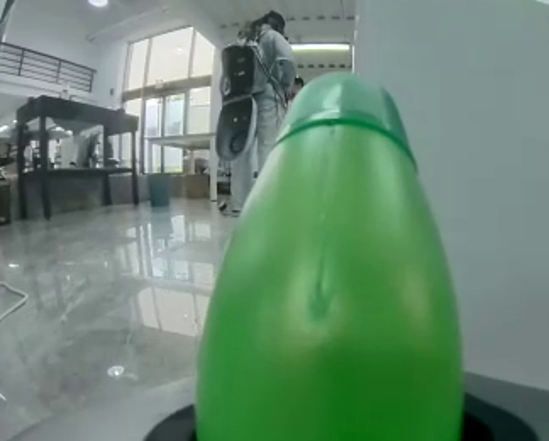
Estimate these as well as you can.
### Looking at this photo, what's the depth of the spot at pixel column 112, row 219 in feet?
5.4 feet.

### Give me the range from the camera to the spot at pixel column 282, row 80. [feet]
5.3 feet.

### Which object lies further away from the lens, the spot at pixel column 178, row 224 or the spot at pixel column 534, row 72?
The spot at pixel column 178, row 224.

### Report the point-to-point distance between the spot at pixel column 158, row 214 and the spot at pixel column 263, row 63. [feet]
4.2 feet.

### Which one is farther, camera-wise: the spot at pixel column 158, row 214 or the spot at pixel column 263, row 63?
The spot at pixel column 158, row 214.

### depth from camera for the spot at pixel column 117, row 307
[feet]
1.5 feet.

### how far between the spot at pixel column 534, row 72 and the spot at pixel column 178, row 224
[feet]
5.0 feet.

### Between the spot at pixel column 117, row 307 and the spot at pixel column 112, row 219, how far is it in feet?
4.6 feet.

